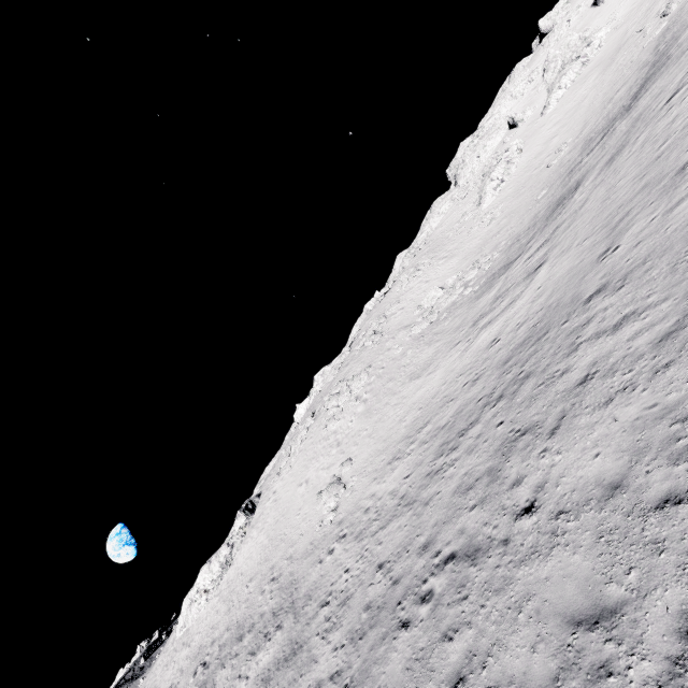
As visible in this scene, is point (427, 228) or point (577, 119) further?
point (427, 228)

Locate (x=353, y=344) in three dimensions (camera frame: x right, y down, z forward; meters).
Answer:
(1.33, 0.08, 49.94)

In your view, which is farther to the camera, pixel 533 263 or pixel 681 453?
pixel 533 263

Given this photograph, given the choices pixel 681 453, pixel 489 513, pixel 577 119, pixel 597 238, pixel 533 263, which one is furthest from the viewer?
pixel 577 119

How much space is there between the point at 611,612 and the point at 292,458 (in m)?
36.4

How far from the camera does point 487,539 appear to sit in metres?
9.29

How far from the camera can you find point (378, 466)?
2248cm

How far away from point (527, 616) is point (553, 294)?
13664 mm

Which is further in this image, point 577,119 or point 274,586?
point 577,119

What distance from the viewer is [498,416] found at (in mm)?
13242

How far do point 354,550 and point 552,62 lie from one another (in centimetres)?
6875

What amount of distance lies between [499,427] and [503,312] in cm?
1029

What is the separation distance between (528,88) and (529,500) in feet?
232

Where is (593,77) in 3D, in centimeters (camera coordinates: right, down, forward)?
(2931, -3120, 4034)

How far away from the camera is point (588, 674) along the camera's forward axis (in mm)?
5238

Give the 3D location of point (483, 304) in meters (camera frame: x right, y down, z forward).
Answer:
(10.38, -2.93, 25.66)

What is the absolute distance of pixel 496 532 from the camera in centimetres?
916

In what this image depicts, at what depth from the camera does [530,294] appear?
61.7ft

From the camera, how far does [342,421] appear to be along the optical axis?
33406 mm

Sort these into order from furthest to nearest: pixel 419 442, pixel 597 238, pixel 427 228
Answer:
pixel 427 228, pixel 419 442, pixel 597 238

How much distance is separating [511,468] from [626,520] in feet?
13.6

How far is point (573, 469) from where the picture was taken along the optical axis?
825cm

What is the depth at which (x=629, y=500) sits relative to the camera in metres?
6.53
